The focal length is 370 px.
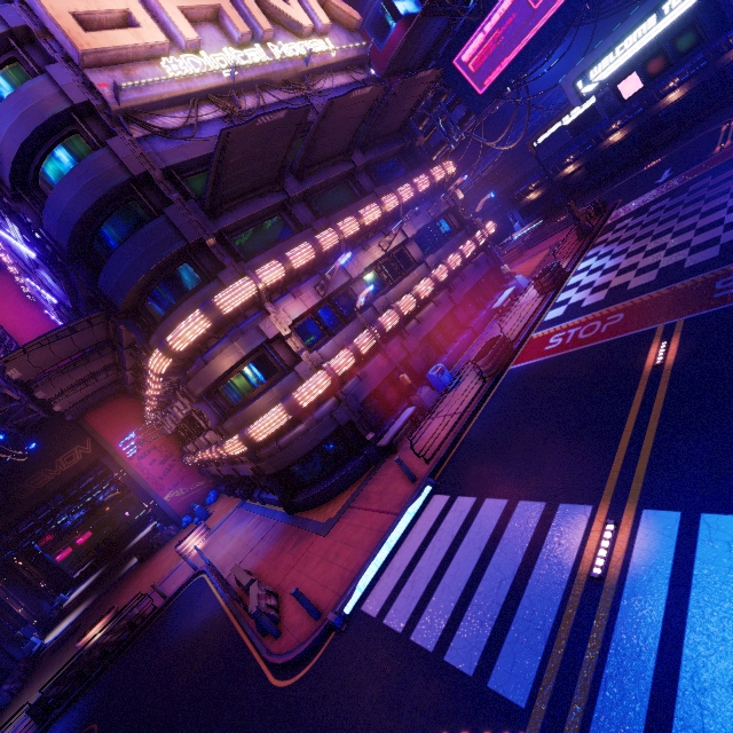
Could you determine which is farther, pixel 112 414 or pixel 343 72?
pixel 112 414

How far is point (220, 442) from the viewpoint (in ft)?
53.3

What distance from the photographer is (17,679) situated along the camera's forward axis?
24.0m

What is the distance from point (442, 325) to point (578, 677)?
17.6 m

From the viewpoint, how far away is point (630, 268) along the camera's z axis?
52.3 ft

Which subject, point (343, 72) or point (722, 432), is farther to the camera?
point (343, 72)

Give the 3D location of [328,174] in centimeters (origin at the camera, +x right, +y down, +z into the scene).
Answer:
(-196, -981, 1875)

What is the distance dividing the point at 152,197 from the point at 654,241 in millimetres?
21611

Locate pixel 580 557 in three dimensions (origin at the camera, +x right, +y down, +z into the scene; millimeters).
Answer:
(3934, 3512, 6750)

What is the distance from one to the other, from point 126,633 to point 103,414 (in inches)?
736

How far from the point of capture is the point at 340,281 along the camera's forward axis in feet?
57.5

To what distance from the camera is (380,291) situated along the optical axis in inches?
762

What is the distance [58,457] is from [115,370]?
473 inches

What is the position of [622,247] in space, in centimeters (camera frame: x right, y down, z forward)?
(1306, -605, 1870)

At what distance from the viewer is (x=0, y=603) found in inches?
1287

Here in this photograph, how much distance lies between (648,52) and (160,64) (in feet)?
53.5

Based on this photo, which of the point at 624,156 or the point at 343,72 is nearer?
the point at 343,72

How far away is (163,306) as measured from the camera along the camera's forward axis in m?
15.1

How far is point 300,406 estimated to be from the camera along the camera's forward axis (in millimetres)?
14406

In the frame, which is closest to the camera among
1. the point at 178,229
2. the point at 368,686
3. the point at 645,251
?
the point at 368,686

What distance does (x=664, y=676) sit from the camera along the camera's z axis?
471cm

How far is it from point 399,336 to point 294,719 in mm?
14386

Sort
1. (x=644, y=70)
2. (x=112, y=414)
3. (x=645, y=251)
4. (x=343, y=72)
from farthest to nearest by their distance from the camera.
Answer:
(x=112, y=414), (x=343, y=72), (x=645, y=251), (x=644, y=70)
